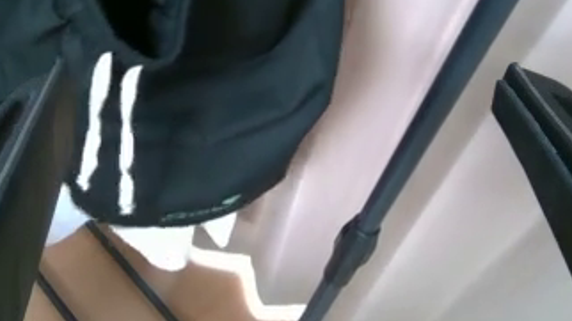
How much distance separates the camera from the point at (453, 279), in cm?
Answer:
94.9 centimeters.
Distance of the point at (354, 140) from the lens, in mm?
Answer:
904 millimeters.
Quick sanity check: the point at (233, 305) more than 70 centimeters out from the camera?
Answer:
Yep.
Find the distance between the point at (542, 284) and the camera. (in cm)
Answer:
83.6 centimeters.
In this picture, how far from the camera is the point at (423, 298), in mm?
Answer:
1013 millimeters.
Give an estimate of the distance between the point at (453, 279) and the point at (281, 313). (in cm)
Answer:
53.1 centimeters.
